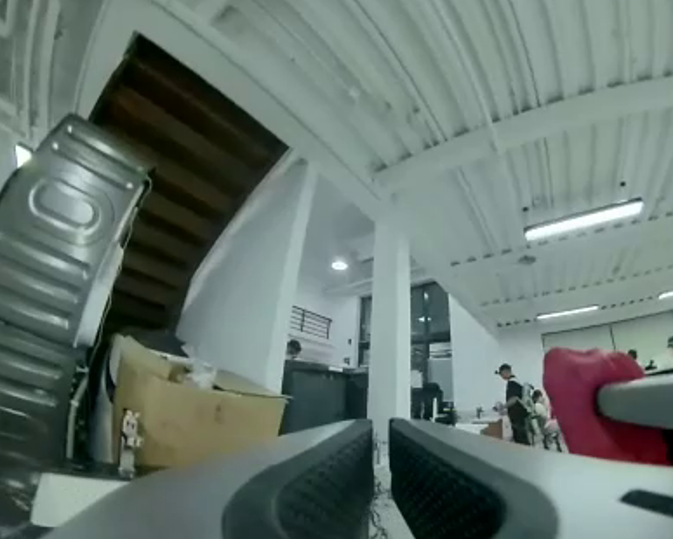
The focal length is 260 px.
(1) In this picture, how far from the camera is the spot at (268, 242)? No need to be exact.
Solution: ~175 centimeters
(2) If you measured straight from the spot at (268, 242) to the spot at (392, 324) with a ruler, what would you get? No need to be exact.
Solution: ~103 centimeters
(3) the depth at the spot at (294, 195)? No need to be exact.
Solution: ~179 centimeters
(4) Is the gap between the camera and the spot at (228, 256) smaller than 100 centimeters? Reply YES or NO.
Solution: NO
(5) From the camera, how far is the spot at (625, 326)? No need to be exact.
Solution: ~308 centimeters
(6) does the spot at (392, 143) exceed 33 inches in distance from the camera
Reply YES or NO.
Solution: YES
